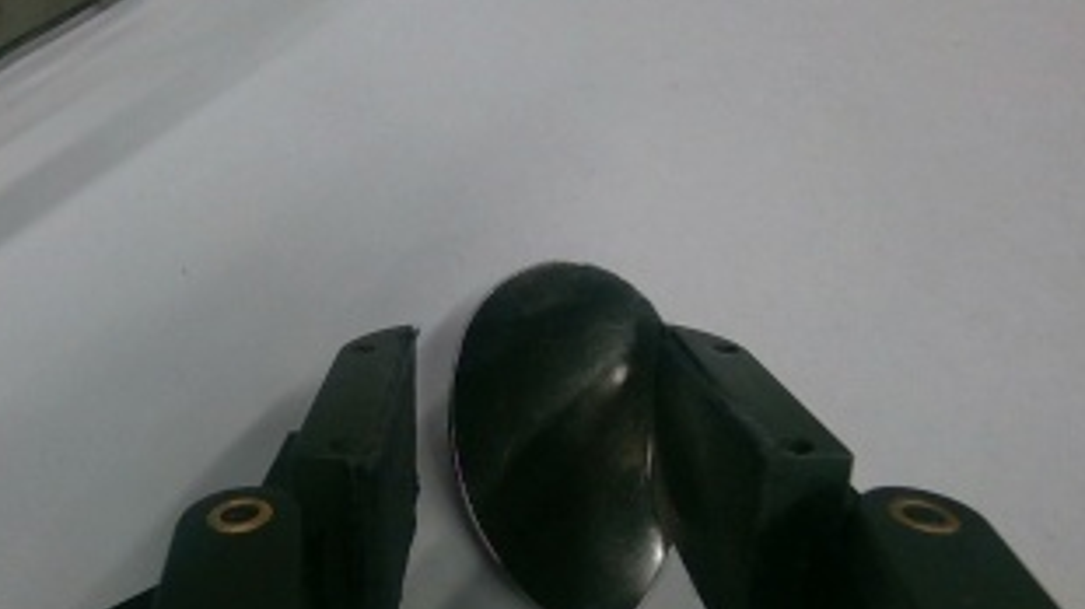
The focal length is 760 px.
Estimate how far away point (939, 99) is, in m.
0.16
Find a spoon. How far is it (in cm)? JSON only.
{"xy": [554, 376], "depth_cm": 9.2}
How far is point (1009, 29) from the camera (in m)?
0.17
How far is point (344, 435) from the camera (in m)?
0.07
